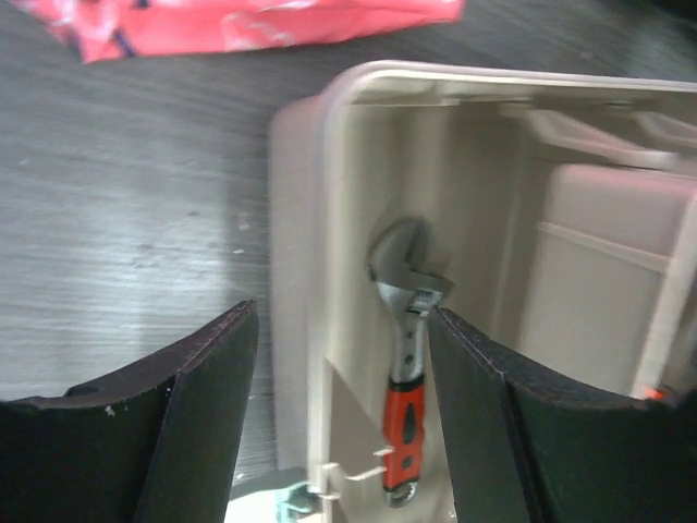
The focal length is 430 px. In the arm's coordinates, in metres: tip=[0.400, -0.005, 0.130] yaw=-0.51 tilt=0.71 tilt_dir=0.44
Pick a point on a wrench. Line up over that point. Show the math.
Wrench: at (410, 291)
Where the gripper would land: (257, 236)
Offset right in the image ≈ 0.107 m
Offset up in the image ≈ -0.051 m
Image right, in the arm's axes = (cos(yaw), sin(yaw)) = (cos(-0.51), sin(-0.51)) = (0.873, -0.488)
Image up, in the arm's axes = (-sin(yaw), cos(yaw)) = (0.488, 0.873)
Move = offset right * image right + offset up * image up = 0.107 * (0.873, -0.488) + (-0.051) * (0.488, 0.873) = (0.069, -0.097) m
Target = tip + move = (0.400, -0.005) + (0.069, -0.097) = (0.469, -0.102) m
Distance to move = sqrt(0.069^2 + (-0.097)^2) = 0.119 m
Lined up before moving (within 0.02 m)? 0.119 >= 0.02, so no
